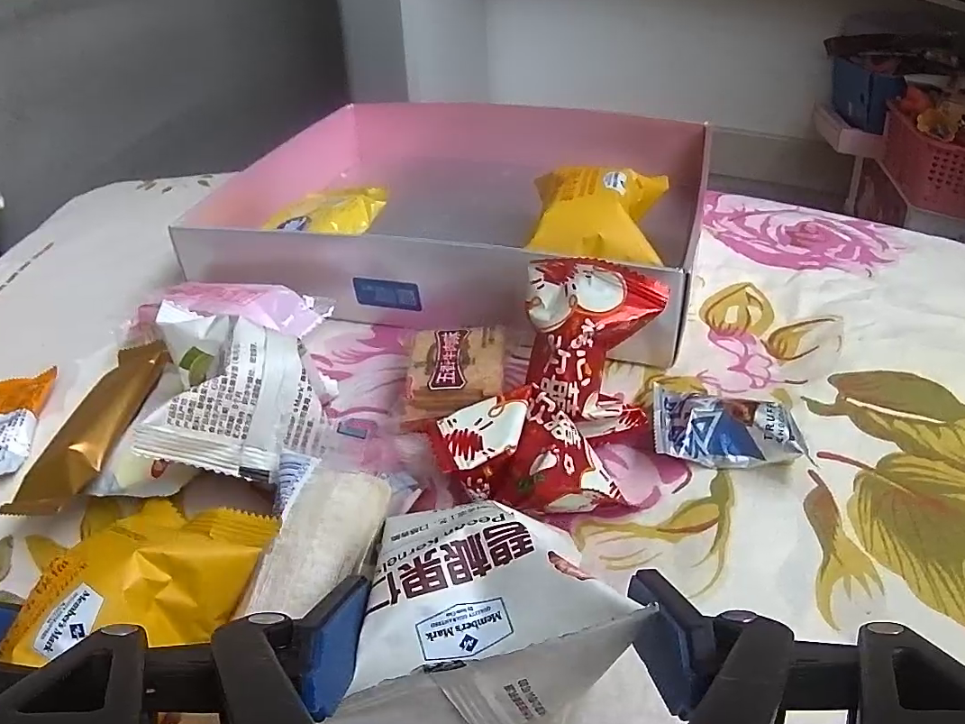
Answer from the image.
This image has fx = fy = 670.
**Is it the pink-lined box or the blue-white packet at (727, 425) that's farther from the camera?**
Of the pair the pink-lined box and the blue-white packet at (727, 425), the one farther out is the pink-lined box.

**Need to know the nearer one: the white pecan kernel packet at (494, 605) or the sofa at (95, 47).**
Of the white pecan kernel packet at (494, 605) and the sofa, the camera is closer to the white pecan kernel packet.

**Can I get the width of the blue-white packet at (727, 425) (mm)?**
The width across the blue-white packet at (727, 425) works out to 24 mm.

